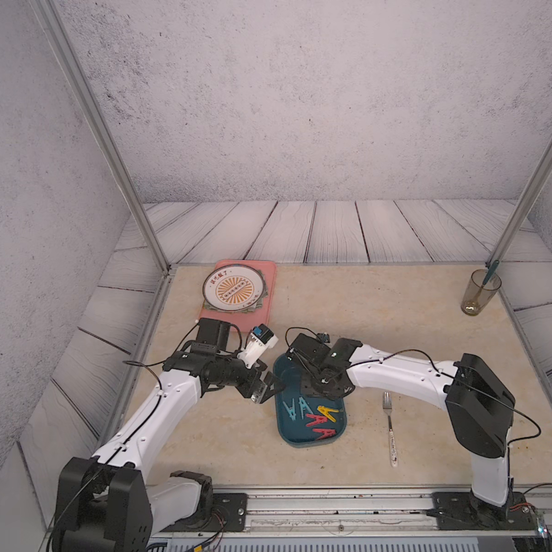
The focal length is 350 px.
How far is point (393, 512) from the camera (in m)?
0.758
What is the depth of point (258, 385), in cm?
72.6
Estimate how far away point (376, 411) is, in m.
0.901
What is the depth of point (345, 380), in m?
0.617
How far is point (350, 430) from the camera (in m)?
0.868
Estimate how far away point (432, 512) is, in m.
0.734
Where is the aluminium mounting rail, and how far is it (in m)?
(390, 511), 0.759 m
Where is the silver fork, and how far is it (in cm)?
(388, 406), 90.5 cm
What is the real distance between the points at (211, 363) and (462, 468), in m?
0.631
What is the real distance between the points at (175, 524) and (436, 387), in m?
0.629
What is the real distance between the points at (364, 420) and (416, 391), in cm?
39.4
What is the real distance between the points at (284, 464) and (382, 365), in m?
0.419
